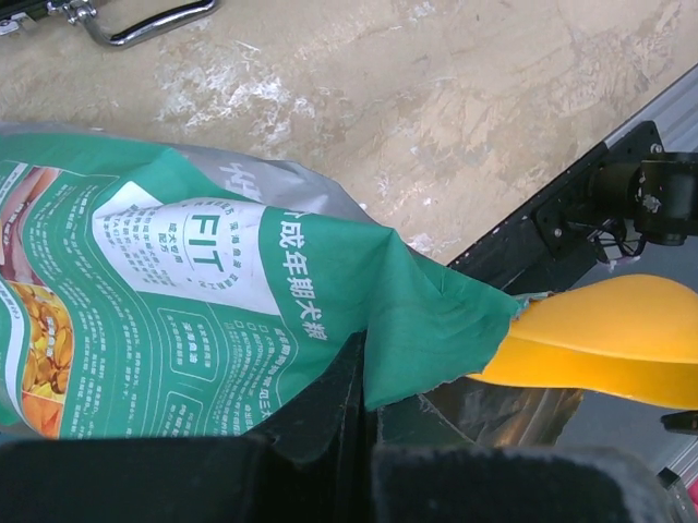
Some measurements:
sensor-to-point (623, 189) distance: 47.3 centimeters
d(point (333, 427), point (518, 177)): 48.0 centimeters
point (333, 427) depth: 7.8 centimeters
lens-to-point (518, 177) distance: 50.2 centimeters
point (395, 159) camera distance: 45.8 centimeters
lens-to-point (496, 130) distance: 48.3 centimeters
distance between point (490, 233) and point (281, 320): 38.7 centimeters
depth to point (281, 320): 16.5 centimeters
